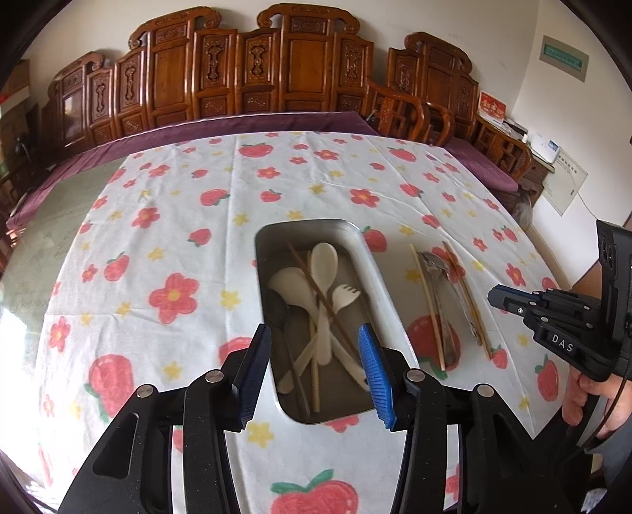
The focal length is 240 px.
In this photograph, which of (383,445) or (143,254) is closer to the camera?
(383,445)

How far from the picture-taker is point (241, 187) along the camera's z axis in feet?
1.31

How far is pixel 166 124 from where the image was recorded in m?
0.92

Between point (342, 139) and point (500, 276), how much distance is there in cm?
50.3

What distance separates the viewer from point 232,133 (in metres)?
0.82

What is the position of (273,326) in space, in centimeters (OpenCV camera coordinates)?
(-4.4, 6.1, 24.9)

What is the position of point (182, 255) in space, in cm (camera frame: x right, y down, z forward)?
(-18.0, -1.9, 29.5)

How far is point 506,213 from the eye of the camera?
49.0 centimetres

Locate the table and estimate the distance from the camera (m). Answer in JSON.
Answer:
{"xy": [165, 245], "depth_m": 0.303}

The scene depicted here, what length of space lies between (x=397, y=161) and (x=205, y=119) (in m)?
0.95

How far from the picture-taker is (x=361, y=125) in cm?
97.6

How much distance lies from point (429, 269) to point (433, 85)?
4.669 ft

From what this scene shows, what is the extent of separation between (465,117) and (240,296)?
1.74 m

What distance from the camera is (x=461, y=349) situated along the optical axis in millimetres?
253

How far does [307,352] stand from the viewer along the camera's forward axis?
0.23 meters

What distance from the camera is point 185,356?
0.709 feet

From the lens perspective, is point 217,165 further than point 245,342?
Yes

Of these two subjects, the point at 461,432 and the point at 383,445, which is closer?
the point at 461,432
